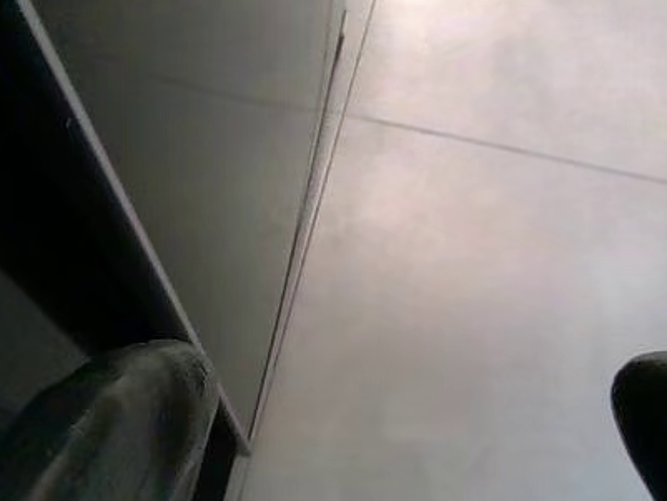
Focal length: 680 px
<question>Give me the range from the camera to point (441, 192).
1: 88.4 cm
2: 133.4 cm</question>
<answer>1</answer>
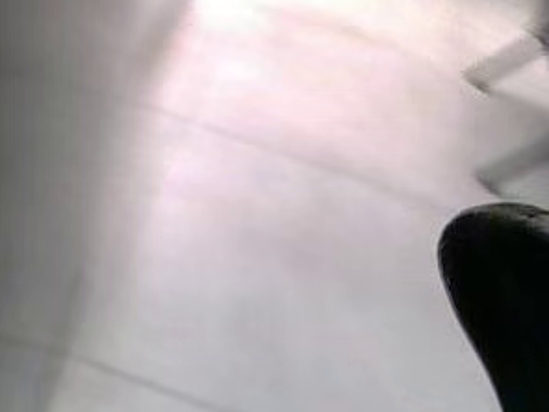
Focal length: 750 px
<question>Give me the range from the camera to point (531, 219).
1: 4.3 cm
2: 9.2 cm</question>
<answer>2</answer>
